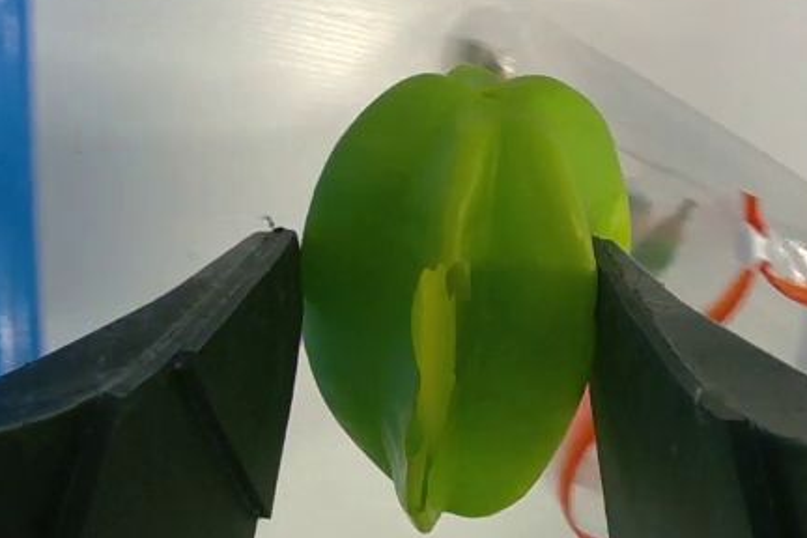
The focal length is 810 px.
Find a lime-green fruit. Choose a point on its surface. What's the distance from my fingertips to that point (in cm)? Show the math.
Where the fingertips would meet: at (441, 250), depth ≈ 14.9 cm
Lime-green fruit: at (469, 193), depth ≈ 12.0 cm
Forward = object depth − fingertip depth = 12.0 − 14.9 = -2.9 cm
Right of the fingertips ≈ 0.5 cm
Down from the fingertips ≈ -1.2 cm
Total distance = √(forward² + right² + down²) = √((-2.9)² + 0.5² + (-1.2)²) = 3.2 cm
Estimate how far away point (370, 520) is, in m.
0.461
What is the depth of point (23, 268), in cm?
28.1
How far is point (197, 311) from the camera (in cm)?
10.3
